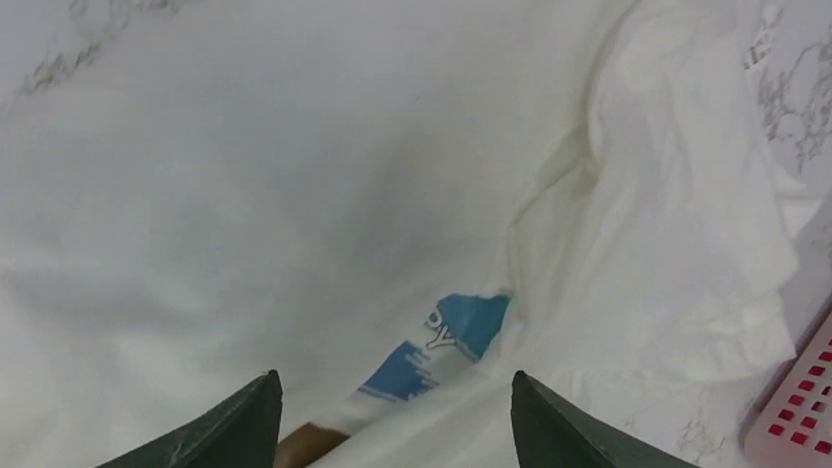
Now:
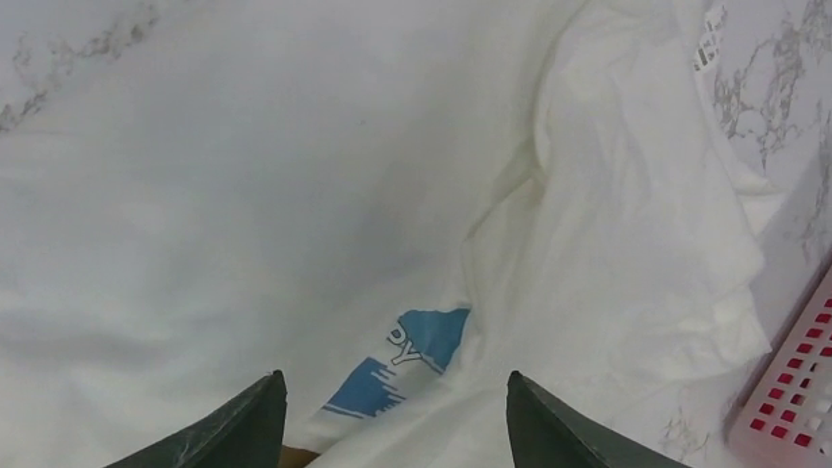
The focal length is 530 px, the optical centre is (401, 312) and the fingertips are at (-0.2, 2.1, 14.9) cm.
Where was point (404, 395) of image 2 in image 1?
[438, 380]
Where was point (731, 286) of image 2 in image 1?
[762, 289]
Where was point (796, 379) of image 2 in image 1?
[817, 386]
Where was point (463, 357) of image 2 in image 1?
[502, 345]
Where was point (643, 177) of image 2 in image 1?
[688, 173]
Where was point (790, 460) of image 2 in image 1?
[807, 465]
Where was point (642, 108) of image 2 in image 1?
[691, 104]
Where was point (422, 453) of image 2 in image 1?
[450, 441]
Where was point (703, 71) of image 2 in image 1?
[751, 70]
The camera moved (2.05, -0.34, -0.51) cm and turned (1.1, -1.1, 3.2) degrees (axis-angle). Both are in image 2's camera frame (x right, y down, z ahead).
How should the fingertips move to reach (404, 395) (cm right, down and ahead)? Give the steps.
Match in image 1: (438, 380)
Lens distortion: small
Without the rotation = (438, 380) rotated by (-1.1, 1.1, -3.2) degrees = (452, 388)
Shift in x = 452 - 404 = 48 px
Pixels from centre = 452 - 401 = 51 px
Depth = (focal length * move right - pixels from centre * move ahead) / shift = (530 * 2.05 - 51 * (-0.51)) / 48 = (1086.5 - (-26.01)) / 48 = 1112.51 / 48 = 23.2 cm
Right of the camera = (x - centre x) * depth / focal length = (404 - 401) * 23.2 / 530 = 0.1 cm
Down from the camera = (y - centre y) * depth / focal length = (395 - 312) * 23.2 / 530 = 3.6 cm
From the fingertips = (right, down, depth) - fingertips = (0.1, 3.6, 23.2) - (-0.2, 2.1, 14.9) = (0.3, 1.5, 8.3) cm
Between the fingers? no
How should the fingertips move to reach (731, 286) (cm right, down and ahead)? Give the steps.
Match in image 1: (762, 289)
Lens distortion: small
Without the rotation = (762, 289) rotated by (-1.1, 1.1, -3.2) degrees = (775, 278)
Shift in x = 775 - 731 = 44 px
Pixels from centre = 775 - 401 = 374 px
Depth = (focal length * move right - pixels from centre * move ahead) / shift = (530 * 2.05 - 374 * (-0.51)) / 44 = (1086.5 - (-190.74)) / 44 = 1277.24 / 44 = 29.0 cm
Right of the camera ≈ 18.3 cm
Down from the camera ≈ -1.4 cm
From the fingertips = (right, down, depth) - fingertips = (18.3, -1.4, 29.0) - (-0.2, 2.1, 14.9) = (18.5, -3.5, 14.1) cm
Between the fingers? no
